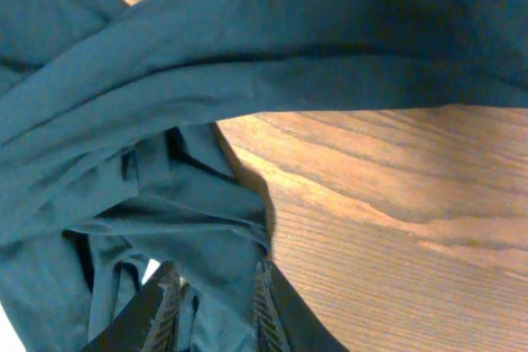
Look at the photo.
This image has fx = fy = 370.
the black garment located at (45, 90) separation from fingertips ... 21.2 centimetres
